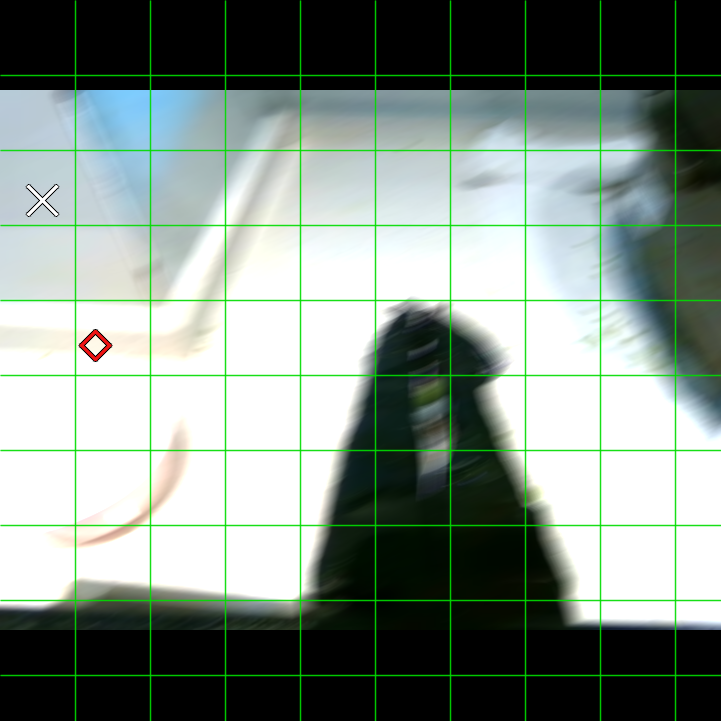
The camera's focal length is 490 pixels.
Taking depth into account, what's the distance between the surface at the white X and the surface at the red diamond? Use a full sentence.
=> The surface at the red diamond lies at a distance from the surface at the white X of about 125mm.
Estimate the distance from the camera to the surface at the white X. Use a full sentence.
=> The camera is separated from the surface at the white X by 325mm.
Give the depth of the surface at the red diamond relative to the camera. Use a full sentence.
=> As far as I can tell, the surface at the red diamond is 407mm from the camera.
